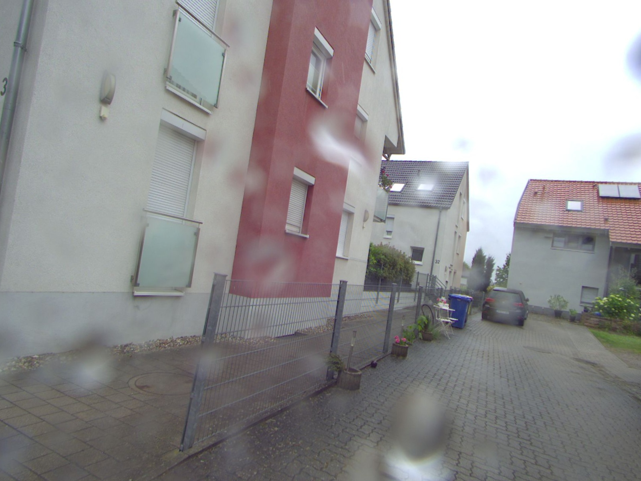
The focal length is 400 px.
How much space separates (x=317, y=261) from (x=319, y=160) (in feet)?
7.20

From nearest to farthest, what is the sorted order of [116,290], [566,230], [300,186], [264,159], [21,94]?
[21,94] → [116,290] → [264,159] → [300,186] → [566,230]

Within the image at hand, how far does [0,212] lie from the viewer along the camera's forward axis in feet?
14.1

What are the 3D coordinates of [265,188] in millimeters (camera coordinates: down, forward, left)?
(-897, 7238, 1007)

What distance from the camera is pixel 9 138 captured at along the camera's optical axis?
4286mm

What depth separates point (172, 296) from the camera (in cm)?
608

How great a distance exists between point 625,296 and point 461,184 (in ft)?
39.0

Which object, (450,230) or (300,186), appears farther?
(450,230)

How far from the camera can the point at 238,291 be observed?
7.24 meters

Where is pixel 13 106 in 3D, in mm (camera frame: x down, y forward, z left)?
(-1373, 4286, 3273)

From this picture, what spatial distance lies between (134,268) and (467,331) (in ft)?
34.8

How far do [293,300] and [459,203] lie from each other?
23562 millimetres

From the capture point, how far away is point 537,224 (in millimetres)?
25948

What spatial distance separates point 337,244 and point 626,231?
22658 millimetres

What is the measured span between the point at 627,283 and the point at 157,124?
79.3 ft

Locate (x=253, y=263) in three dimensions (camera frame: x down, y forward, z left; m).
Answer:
(0.40, 7.17, 1.21)

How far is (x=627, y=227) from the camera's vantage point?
78.9ft

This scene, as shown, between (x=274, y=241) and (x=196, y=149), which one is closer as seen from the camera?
(x=196, y=149)

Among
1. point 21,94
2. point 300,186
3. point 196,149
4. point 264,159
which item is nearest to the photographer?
point 21,94

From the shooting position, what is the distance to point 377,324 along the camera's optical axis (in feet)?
22.0

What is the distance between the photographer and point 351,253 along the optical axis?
1215 cm

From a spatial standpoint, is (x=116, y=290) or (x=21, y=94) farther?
(x=116, y=290)

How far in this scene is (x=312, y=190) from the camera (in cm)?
872
